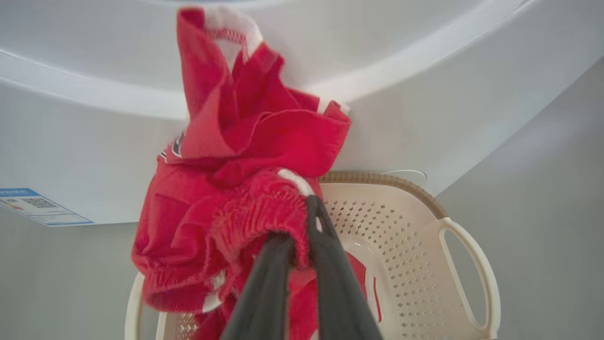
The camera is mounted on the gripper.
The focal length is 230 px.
Operator: From where this photo was taken, how far away is point x=360, y=205 in cm?
Robot: approx. 27.1 cm
Operator: I want to know how far point x=528, y=308 is from the camera. (in cm)
Robot: approx. 32.7 cm
Operator: Which is closer: point x=90, y=270, point x=384, y=144?
Robot: point x=384, y=144
